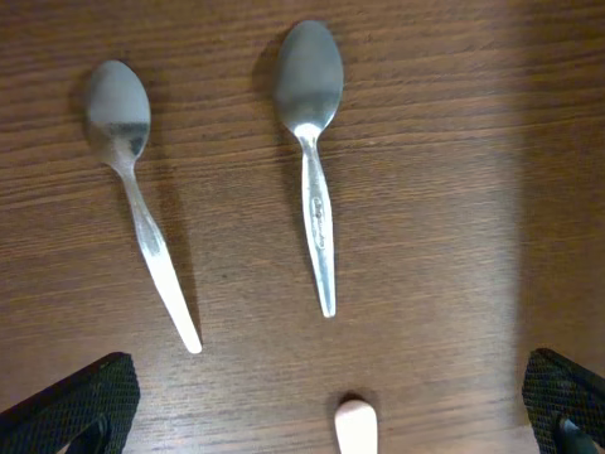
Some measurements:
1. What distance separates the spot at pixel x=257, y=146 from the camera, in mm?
178
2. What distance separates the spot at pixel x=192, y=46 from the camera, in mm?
166
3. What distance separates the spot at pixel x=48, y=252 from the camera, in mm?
200
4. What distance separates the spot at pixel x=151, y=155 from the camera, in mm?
182
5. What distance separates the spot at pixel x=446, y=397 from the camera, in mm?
217
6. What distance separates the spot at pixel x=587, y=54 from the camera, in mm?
158
